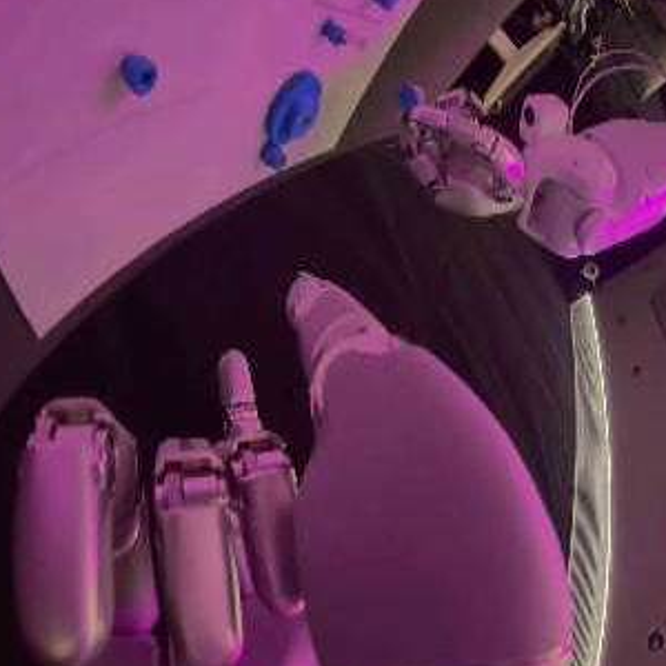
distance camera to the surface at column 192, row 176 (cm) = 20.9
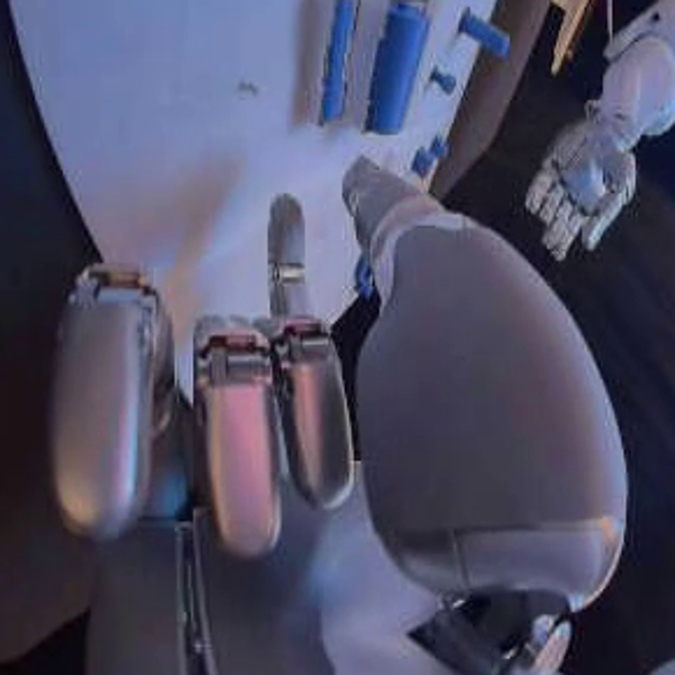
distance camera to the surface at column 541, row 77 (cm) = 140.1
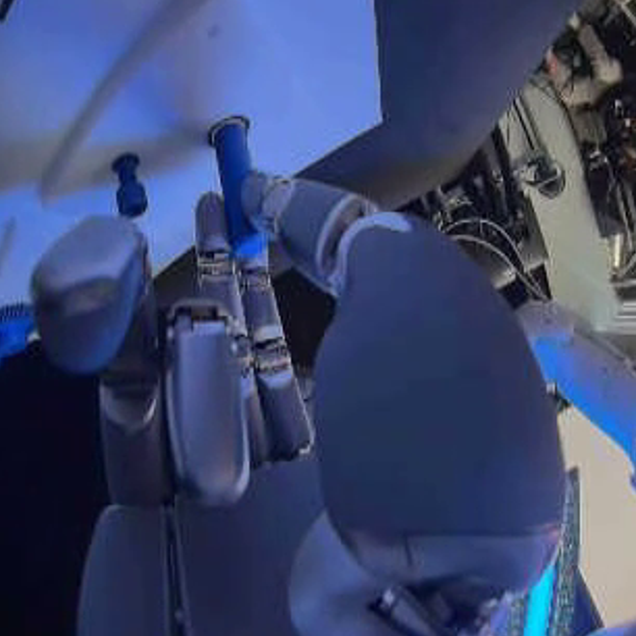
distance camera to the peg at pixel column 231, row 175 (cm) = 11.4
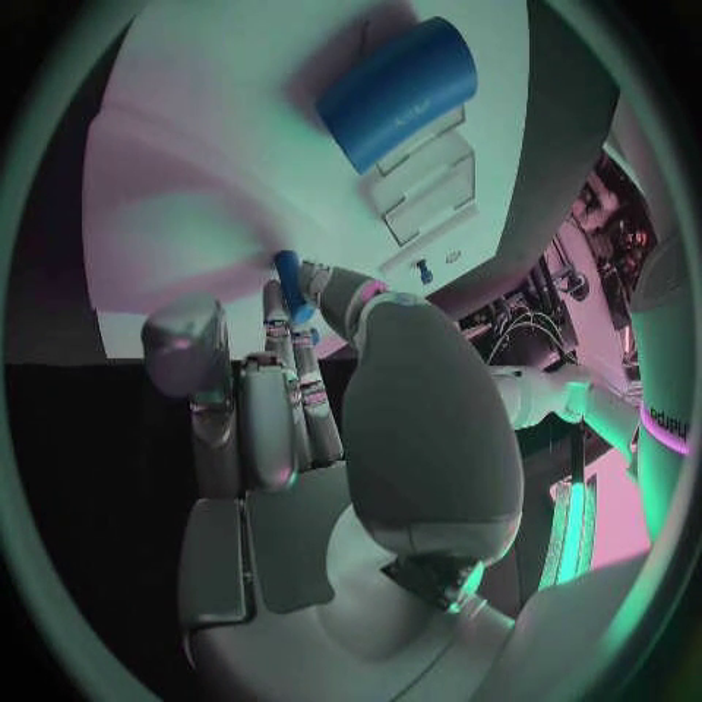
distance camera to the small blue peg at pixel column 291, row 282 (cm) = 12.1
